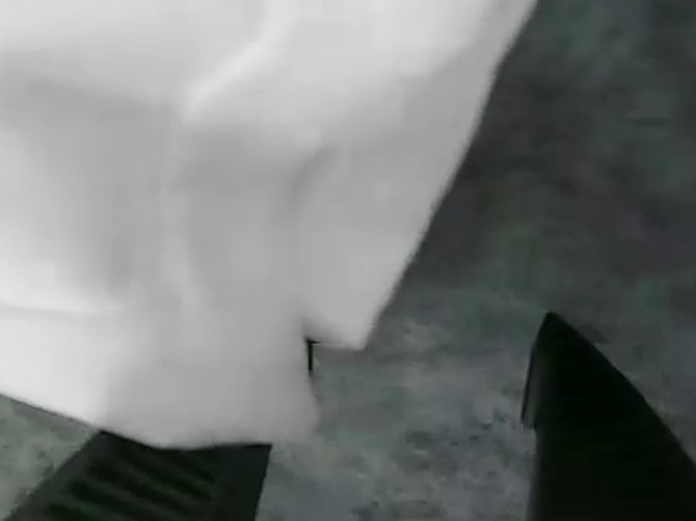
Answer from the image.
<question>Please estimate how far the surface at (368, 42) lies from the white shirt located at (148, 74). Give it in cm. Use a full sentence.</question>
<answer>The segment joining the surface at (368, 42) and the white shirt located at (148, 74) has a length of 3 cm.</answer>
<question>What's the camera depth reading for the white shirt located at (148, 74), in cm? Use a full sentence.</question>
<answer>The white shirt located at (148, 74) is at a depth of 10 cm.</answer>
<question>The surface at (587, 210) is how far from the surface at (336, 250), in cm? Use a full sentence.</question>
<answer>The 3D distance between the surface at (336, 250) and the surface at (587, 210) comes to 4 cm.</answer>
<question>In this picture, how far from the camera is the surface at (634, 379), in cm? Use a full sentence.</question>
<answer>The distance from the camera to the surface at (634, 379) comes out to 13 cm.</answer>
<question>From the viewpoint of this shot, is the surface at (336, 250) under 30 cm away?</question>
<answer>Yes.</answer>
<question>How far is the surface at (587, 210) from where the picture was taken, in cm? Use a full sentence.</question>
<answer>The surface at (587, 210) has a depth from the camera of 12 cm.</answer>
